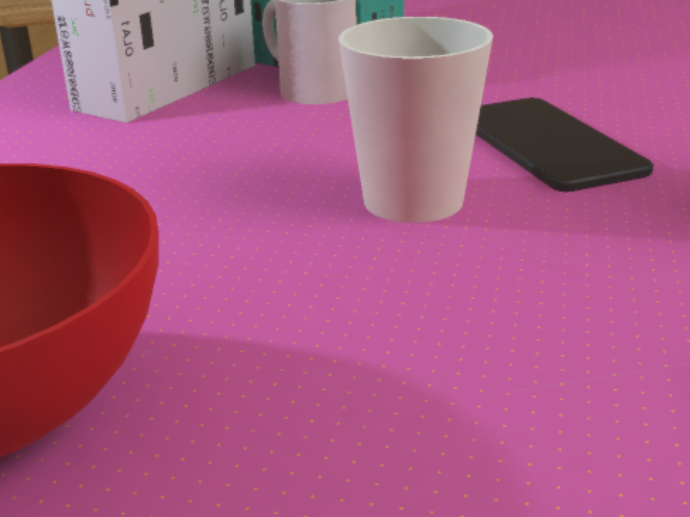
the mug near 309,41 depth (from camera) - 76.9 centimetres
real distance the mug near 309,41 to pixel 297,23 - 1.7 centimetres
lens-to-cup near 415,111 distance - 55.0 centimetres
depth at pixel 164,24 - 77.7 centimetres
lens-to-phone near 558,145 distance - 67.6 centimetres
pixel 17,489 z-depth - 38.5 centimetres
